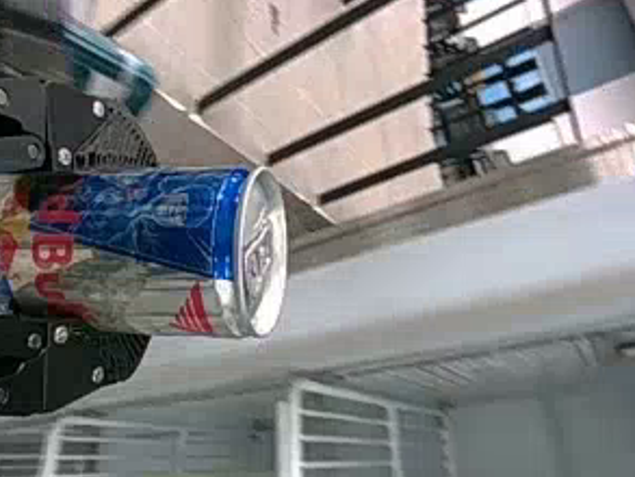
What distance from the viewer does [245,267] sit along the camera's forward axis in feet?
0.41

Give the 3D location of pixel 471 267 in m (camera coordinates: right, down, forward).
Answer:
(0.073, 0.014, 0.226)

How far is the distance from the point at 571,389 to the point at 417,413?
0.17m

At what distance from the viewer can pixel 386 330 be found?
25.7 centimetres

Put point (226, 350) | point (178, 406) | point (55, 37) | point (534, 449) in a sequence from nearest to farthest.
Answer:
point (55, 37) → point (226, 350) → point (178, 406) → point (534, 449)

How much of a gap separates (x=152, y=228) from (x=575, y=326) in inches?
9.41

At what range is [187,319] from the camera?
4.99 inches

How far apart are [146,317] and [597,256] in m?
0.18

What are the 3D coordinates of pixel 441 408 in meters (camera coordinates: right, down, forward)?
(0.146, 0.202, 0.559)

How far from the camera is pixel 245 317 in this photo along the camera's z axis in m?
0.12

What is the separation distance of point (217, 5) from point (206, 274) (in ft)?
5.06

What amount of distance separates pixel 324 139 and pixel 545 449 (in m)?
1.05

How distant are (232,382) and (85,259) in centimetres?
25.6

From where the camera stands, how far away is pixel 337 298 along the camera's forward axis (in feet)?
0.85

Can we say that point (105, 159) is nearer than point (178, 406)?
Yes

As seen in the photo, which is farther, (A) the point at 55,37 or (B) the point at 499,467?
(B) the point at 499,467

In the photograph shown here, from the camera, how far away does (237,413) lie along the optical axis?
21.66 inches

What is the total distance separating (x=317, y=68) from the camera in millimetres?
1911

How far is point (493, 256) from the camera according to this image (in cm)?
22.2

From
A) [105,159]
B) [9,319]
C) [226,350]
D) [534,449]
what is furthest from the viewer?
[534,449]

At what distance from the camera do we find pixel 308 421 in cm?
33.3

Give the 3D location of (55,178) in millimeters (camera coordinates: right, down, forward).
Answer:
(-76, -17, 135)

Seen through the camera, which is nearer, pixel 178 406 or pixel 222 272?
pixel 222 272
